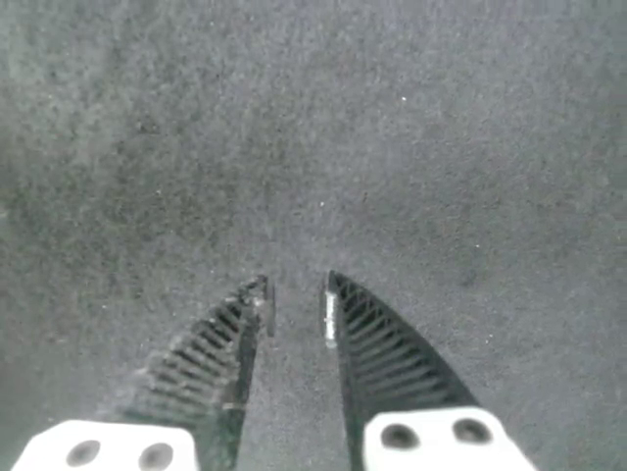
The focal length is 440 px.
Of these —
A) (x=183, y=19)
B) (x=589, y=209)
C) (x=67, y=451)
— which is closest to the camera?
(x=67, y=451)

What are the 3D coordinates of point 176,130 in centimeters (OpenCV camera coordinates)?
(-4.2, -3.1, 14.2)

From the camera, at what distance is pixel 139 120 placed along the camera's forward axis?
14.1 cm

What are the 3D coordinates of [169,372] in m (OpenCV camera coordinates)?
(-0.028, 0.030, 0.092)

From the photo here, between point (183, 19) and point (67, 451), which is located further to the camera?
point (183, 19)

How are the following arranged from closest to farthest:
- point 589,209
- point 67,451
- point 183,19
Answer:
point 67,451 < point 183,19 < point 589,209

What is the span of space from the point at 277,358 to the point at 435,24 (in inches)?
5.10

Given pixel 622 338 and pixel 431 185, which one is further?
pixel 622 338

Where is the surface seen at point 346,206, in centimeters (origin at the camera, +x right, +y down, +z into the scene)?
(1.3, -0.8, 15.1)

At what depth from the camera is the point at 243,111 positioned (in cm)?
13.9

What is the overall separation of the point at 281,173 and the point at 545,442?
162mm

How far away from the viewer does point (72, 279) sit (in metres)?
0.163

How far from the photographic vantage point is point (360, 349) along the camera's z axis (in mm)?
100

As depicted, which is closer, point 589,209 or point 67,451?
point 67,451

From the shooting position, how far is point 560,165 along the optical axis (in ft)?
0.475

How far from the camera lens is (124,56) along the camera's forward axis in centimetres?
13.4

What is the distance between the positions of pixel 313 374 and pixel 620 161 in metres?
0.132

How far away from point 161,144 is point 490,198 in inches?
4.32

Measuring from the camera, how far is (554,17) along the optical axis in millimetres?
128

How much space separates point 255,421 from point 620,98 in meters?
0.177

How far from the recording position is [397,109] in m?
0.139

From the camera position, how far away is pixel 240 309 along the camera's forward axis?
11.4cm

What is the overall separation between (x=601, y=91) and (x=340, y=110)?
0.080m
